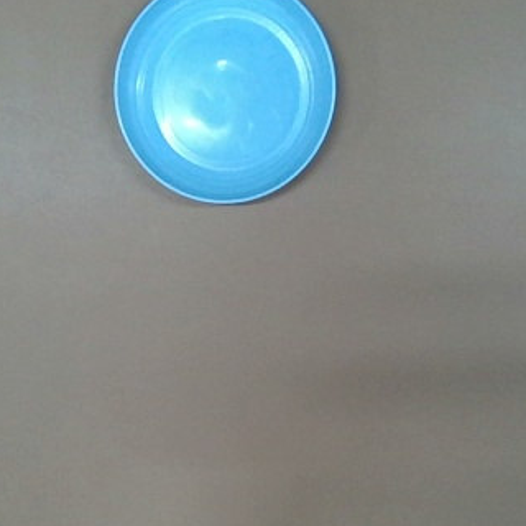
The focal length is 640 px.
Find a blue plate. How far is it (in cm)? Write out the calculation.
Pixel: (224, 83)
Edge pixels: (115, 87), (334, 87)
Size in the image = 334 - 115 = 219 px
Real size ~ 19.8 cm
Distance from the camera = focal length * real size / size in the image = 640 * 19.8 / 219 = 57.9 cm
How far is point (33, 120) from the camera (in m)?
0.606
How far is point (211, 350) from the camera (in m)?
0.642
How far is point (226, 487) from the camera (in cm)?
66.9
